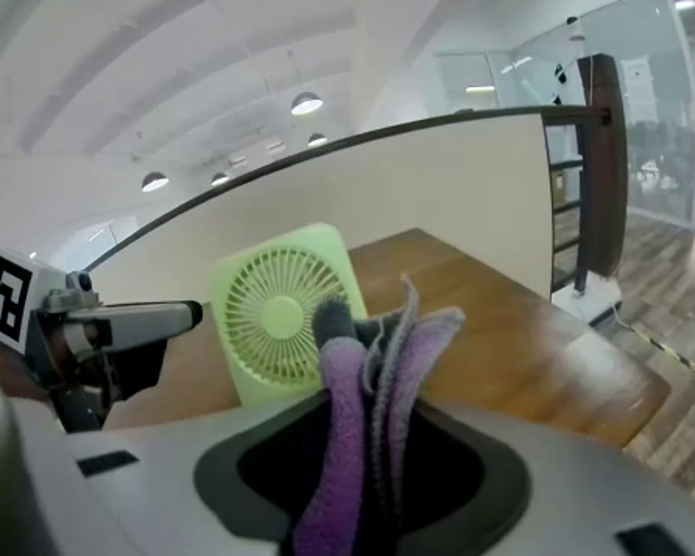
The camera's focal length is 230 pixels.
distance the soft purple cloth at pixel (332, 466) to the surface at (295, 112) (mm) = 4101
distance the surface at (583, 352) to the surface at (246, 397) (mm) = 298
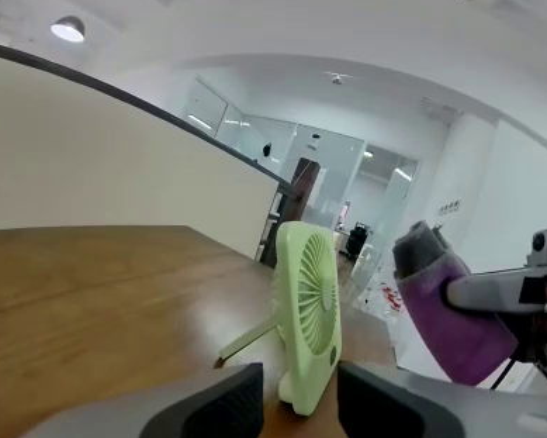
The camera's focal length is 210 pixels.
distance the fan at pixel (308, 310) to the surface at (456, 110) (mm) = 4003
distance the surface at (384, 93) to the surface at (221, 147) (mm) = 3617
